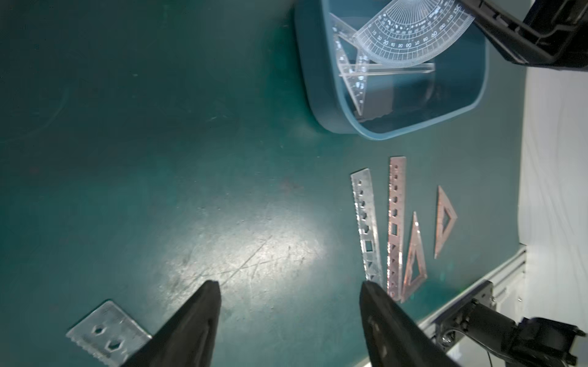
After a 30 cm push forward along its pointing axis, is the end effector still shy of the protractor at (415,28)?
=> No.
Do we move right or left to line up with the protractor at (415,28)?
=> The protractor at (415,28)? right.
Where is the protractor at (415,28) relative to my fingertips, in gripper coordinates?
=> The gripper should go 10.6 cm to the right, 11.6 cm up and 14.8 cm forward.
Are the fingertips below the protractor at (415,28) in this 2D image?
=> Yes.
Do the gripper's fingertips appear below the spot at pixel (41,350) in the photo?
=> No.
